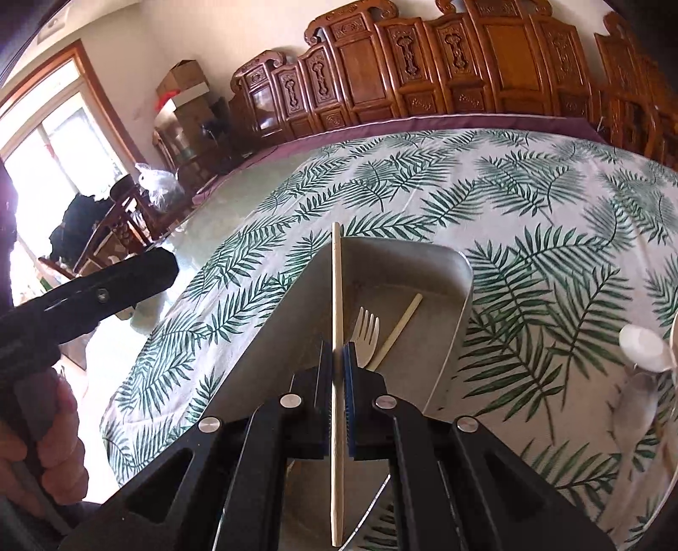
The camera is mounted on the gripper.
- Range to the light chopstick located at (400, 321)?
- The camera is 7.7 inches from the light chopstick located at (400, 321).
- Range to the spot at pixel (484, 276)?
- The camera is 7.7 inches from the spot at pixel (484, 276).
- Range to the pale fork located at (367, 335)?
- The camera is 7.9 inches from the pale fork located at (367, 335).
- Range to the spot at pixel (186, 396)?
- The camera is 8.9 inches from the spot at pixel (186, 396).
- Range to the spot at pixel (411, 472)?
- The camera is 2.0 inches from the spot at pixel (411, 472).
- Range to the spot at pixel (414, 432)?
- The camera is 2.6 inches from the spot at pixel (414, 432).
